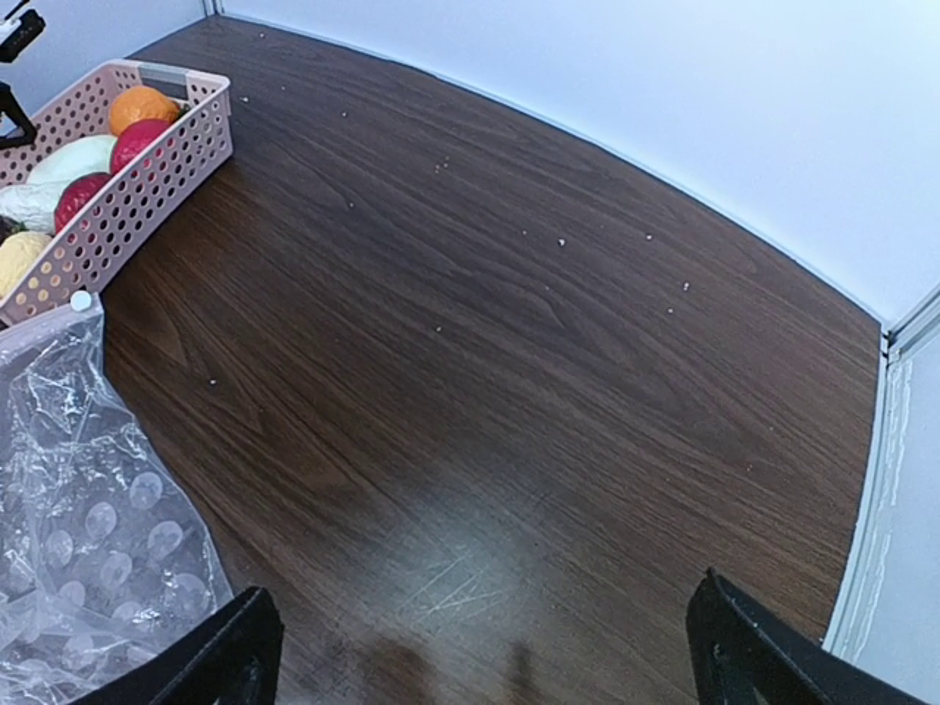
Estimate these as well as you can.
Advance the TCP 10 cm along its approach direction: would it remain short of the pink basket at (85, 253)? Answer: yes
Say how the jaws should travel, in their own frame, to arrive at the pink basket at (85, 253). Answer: You'd move 12.2 in to the left, 1.4 in up and 9.6 in forward.
